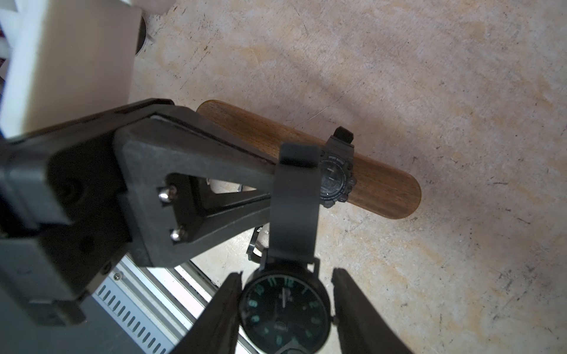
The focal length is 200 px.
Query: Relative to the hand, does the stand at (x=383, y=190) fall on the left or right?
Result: Confirmed: right.
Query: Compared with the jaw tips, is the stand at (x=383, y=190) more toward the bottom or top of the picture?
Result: The stand at (x=383, y=190) is nearer the top of the picture than the jaw tips.
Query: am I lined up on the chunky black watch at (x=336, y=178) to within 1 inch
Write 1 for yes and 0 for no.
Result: 0
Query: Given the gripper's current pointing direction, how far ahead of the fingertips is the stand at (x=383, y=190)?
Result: Still 4.5 inches.
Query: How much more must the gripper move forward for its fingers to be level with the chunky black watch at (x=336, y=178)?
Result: Estimated 4.2 inches.
